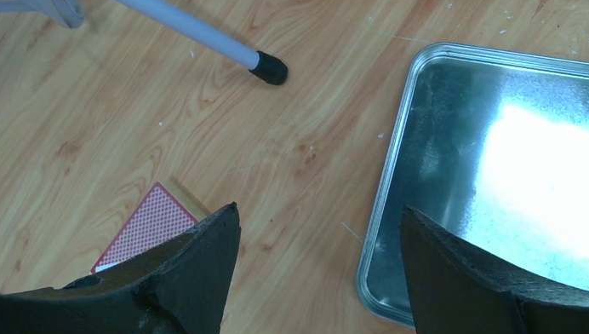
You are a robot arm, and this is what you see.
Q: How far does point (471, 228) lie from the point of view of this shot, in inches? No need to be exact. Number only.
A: 9
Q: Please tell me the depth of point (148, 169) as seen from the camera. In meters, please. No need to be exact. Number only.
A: 0.32
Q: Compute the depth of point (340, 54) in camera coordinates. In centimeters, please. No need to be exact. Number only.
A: 27
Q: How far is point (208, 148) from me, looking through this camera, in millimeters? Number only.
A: 300
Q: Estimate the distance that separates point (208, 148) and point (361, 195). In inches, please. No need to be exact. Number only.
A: 5
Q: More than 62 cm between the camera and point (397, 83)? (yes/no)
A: no
